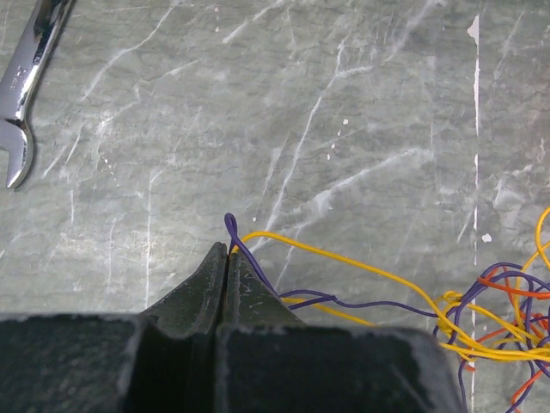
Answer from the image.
The camera is separated from point (348, 53) by 10.8 inches.
Measured in 3D, the distance from point (543, 225) to point (348, 53) is 7.4 inches.
The distance from the camera to point (353, 158) is 10.3 inches.
In the depth comparison of point (82, 305) and point (543, 225), the closer one is point (82, 305).
The straight-line distance between point (82, 305) and point (114, 149) is 3.9 inches.
From the lens, point (114, 149) is about 9.1 inches away.
